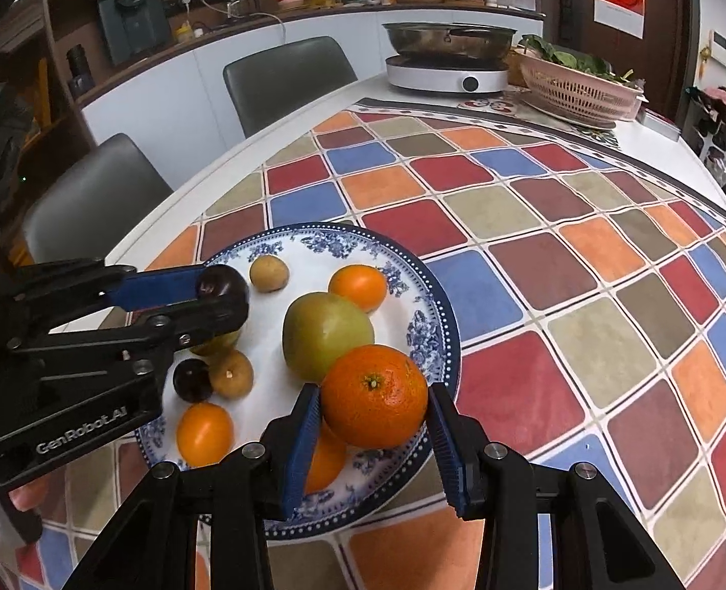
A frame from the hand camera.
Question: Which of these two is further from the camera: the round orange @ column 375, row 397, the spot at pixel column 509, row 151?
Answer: Probably the spot at pixel column 509, row 151.

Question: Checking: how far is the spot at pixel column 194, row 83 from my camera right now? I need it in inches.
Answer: The spot at pixel column 194, row 83 sits about 27.4 in away.

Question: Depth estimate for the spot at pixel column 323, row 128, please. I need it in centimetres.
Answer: 42.2 cm or so.

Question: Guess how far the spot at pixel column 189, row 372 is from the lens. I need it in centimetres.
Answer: Roughly 16.0 cm from the viewpoint.

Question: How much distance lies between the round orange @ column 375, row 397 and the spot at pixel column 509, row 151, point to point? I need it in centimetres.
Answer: It's about 34.8 cm.

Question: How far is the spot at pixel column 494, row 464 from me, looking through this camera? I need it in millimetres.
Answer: Around 69 mm.

